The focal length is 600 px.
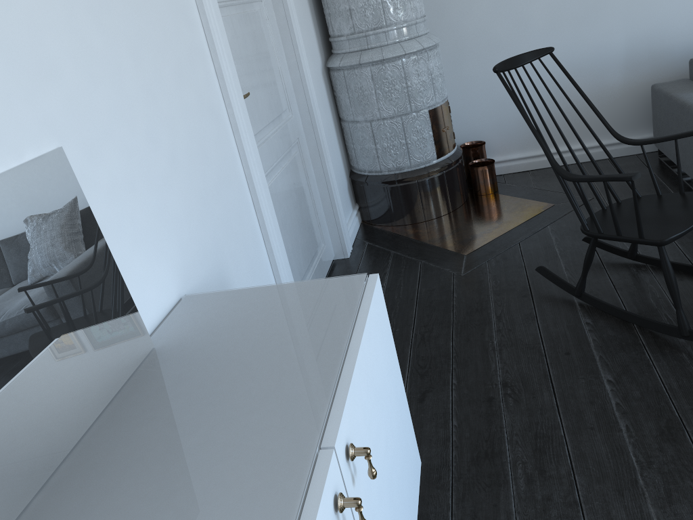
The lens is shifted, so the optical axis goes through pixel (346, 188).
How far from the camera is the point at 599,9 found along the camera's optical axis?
375cm

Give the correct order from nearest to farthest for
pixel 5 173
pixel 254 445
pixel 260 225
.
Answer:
pixel 5 173, pixel 260 225, pixel 254 445

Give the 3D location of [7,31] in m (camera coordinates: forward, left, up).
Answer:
(1.17, 0.67, 0.31)

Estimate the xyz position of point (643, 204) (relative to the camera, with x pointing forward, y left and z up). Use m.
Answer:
(2.45, -1.22, -0.06)

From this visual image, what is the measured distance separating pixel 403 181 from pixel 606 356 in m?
1.71

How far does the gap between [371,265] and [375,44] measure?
126 centimetres

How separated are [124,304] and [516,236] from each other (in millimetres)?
2352

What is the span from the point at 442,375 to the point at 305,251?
98cm

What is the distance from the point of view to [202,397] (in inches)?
377

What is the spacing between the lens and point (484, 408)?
2028 millimetres

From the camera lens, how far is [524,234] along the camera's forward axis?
3.22 m

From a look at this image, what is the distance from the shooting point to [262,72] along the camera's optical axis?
8.94 ft

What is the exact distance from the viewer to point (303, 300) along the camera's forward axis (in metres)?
10.7

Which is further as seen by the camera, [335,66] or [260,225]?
[335,66]

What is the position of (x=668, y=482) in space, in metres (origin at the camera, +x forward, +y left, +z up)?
(1.61, -0.87, -0.79)

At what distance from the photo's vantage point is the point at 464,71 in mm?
4014

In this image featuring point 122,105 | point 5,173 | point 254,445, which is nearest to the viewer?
point 5,173

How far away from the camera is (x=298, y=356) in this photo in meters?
10.1

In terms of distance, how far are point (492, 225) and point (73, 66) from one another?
2575 mm

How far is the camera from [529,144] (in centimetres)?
410

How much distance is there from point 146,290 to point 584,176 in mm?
1609

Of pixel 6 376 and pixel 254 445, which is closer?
pixel 6 376

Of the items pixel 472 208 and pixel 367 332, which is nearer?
pixel 367 332
